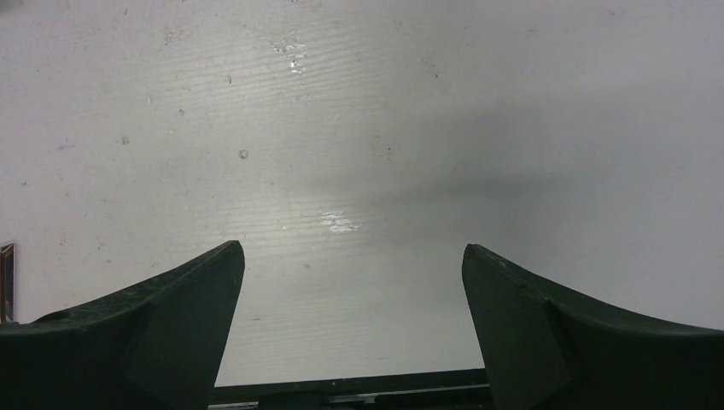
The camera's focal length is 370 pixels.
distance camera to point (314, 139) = 23.3 centimetres
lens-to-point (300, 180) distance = 24.1 centimetres
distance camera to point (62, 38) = 22.4 centimetres
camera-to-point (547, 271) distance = 24.9 centimetres
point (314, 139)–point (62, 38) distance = 16.5 centimetres
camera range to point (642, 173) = 23.0 centimetres
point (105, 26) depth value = 22.1 centimetres
